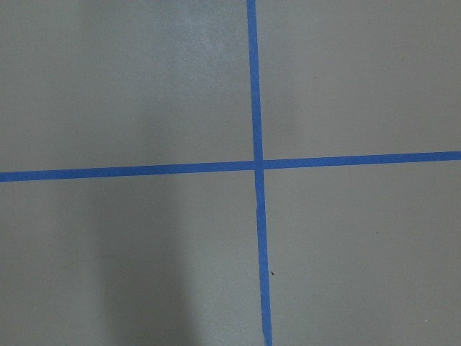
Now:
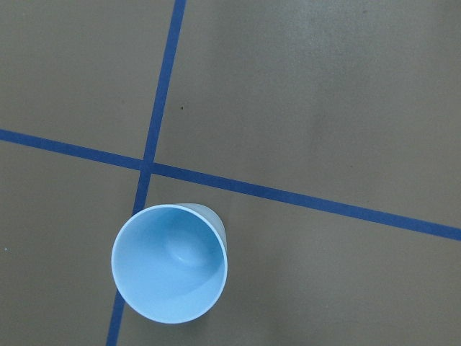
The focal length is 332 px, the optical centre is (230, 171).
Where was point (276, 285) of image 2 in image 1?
[8, 250]
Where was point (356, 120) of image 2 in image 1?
[37, 103]
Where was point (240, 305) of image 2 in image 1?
out of view
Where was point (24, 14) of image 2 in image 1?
out of view
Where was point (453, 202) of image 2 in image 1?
[127, 146]
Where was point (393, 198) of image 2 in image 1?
[81, 155]
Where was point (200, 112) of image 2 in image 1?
out of view
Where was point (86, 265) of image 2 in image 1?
out of view
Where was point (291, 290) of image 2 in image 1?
[22, 251]
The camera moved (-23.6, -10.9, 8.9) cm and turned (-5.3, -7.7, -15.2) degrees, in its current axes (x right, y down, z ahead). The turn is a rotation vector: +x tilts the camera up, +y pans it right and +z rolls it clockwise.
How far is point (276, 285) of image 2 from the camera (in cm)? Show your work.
Match in image 1: (8, 250)
Lens distortion: small
Without the rotation = (8, 250) rotated by (5.3, 7.7, 15.2) degrees = (61, 164)
Parallax in x = 61 - 276 = -215 px
Pixels from centre = 61 - 230 = -169 px
Depth = (focal length * move right - pixels from centre * move ahead) / parallax = (332 * (-23.6) - (-169) * 8.9) / (-215) = (-7835.2 - (-1504.1)) / (-215) = -6331.1 / (-215) = 29.4 cm
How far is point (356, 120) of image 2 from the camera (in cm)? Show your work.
Match in image 1: (37, 103)
Lens distortion: small
Without the rotation = (37, 103) rotated by (5.3, 7.7, 15.2) degrees = (115, 34)
Parallax in x = 115 - 356 = -241 px
Pixels from centre = 115 - 230 = -115 px
Depth = (focal length * move right - pixels from centre * move ahead) / parallax = (332 * (-23.6) - (-115) * 8.9) / (-241) = (-7835.2 - (-1023.5)) / (-241) = -6811.7 / (-241) = 28.3 cm
